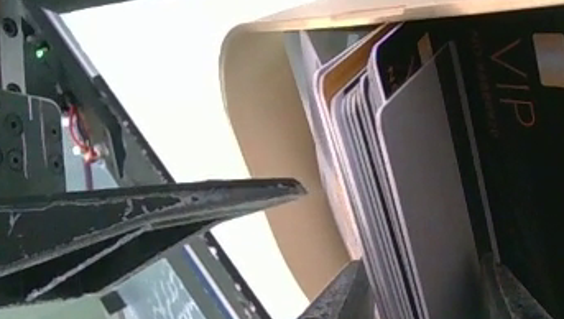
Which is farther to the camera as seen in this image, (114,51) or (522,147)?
(114,51)

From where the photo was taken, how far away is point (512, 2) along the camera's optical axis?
0.099 metres

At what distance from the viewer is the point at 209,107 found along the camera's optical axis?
37.1 cm

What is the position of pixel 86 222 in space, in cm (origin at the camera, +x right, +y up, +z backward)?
(-4.3, -1.5, -17.4)

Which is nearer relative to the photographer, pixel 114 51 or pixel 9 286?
pixel 9 286

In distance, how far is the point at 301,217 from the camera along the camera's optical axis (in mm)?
227

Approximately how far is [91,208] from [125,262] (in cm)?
4.2

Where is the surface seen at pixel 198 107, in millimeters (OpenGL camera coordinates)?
(-41, 27, -388)

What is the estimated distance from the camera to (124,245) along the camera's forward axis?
20.7 centimetres

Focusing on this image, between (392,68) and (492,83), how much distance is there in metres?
0.030

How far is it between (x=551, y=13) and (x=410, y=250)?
0.054m

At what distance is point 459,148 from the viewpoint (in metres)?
0.146

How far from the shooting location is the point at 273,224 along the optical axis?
0.748 ft

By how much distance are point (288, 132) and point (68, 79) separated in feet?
1.356

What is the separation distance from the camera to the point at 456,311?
13.5 cm

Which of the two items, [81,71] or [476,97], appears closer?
[476,97]

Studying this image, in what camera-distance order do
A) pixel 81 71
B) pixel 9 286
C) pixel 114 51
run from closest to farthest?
pixel 9 286 < pixel 114 51 < pixel 81 71

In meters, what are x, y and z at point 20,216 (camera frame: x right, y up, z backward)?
(-0.056, -0.013, -0.170)

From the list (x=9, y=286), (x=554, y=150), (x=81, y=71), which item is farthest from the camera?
(x=81, y=71)

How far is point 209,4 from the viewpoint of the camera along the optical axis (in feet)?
1.037

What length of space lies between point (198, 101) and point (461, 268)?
0.261m

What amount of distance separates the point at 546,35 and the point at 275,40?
8.7cm

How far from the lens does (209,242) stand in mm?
490
